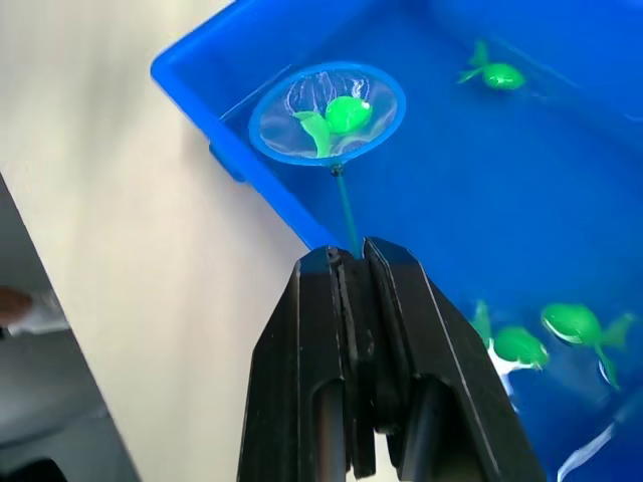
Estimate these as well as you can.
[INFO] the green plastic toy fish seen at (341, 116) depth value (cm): 19.4
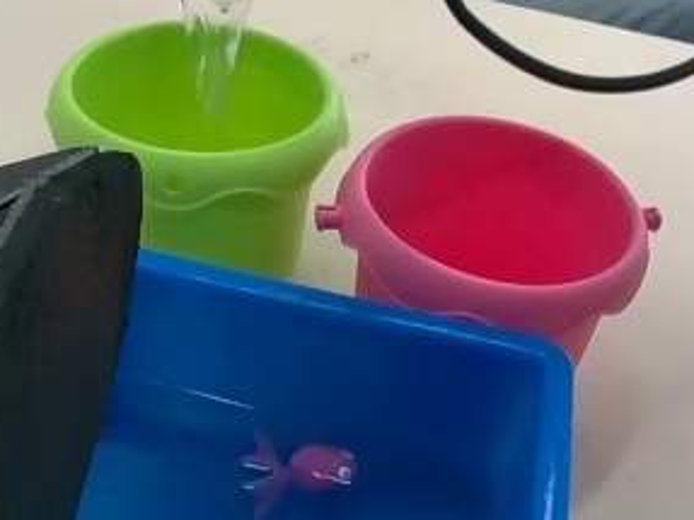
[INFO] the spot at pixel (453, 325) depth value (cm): 29.7
